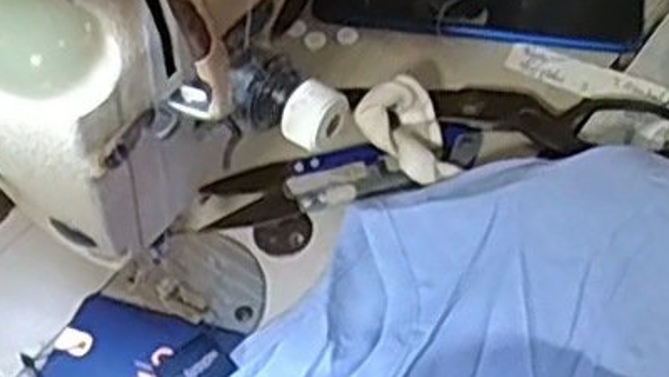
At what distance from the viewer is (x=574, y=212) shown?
38.0 cm

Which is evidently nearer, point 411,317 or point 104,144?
point 104,144

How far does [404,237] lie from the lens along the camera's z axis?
0.39 m

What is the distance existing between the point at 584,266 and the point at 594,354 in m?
0.03

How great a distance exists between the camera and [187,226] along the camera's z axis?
42.2 centimetres

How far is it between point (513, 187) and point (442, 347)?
0.232ft

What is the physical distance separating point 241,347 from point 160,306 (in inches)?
1.51

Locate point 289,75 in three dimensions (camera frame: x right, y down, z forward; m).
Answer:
(-0.013, -0.034, 0.298)

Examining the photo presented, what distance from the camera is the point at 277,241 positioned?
0.41 meters

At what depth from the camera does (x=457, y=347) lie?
364 millimetres

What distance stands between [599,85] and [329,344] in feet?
0.58

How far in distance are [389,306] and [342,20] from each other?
15.9 cm

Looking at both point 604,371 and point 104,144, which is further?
point 604,371

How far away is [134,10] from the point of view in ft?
0.78

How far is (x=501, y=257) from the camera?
0.38m

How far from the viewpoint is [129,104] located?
257 millimetres

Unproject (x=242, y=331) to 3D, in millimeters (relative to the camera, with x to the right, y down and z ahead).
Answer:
(-36, 56, 392)

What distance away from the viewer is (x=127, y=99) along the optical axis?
0.839 ft

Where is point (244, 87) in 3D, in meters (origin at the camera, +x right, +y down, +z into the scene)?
(-0.026, -0.029, 0.289)

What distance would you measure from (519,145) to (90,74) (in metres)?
0.27
